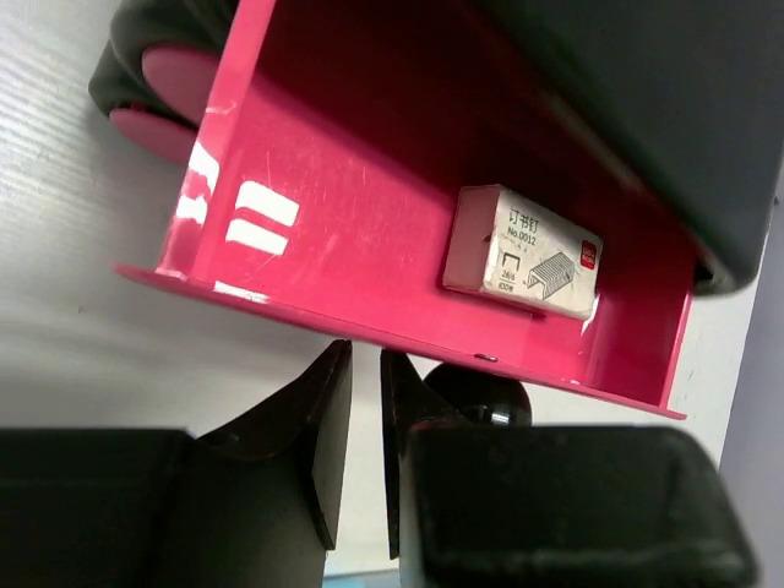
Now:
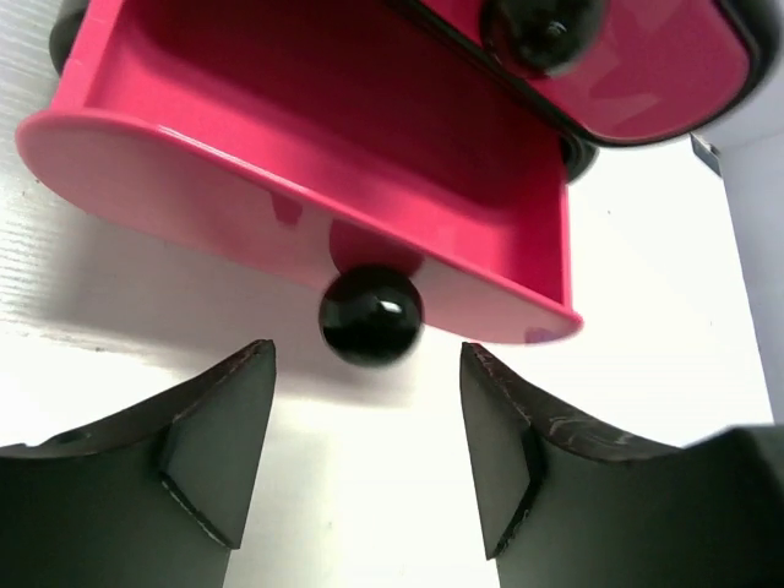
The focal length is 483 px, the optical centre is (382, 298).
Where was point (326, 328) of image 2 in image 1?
moved
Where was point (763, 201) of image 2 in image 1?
out of view
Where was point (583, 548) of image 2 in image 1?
on the gripper
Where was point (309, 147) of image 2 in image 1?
hidden
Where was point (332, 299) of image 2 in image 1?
moved
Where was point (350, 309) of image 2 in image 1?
moved
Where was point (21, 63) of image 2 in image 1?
[53, 23]
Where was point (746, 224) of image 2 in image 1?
[773, 283]
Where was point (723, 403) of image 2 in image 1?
hidden
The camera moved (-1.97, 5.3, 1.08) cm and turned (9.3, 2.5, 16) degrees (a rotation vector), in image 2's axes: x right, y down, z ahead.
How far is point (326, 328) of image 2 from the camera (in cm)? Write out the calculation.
In image 1: it moved, so can't triangulate
Depth ≈ 13.7 cm
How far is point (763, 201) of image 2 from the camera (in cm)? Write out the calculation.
In image 1: out of view, so can't triangulate
Depth ≈ 73.1 cm
